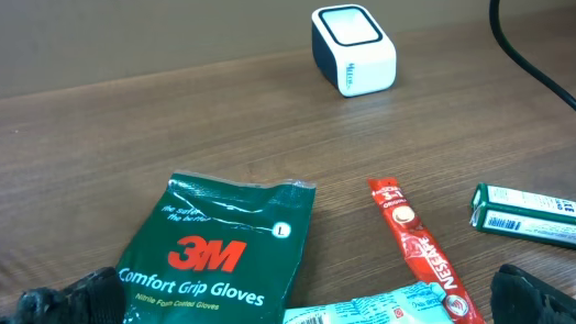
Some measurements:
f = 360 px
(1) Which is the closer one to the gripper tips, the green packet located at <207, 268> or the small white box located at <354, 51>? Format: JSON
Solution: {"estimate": "green packet"}
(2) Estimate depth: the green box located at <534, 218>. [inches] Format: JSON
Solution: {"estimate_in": 11}
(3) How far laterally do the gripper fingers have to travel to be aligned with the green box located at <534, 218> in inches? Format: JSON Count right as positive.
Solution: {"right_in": 7}
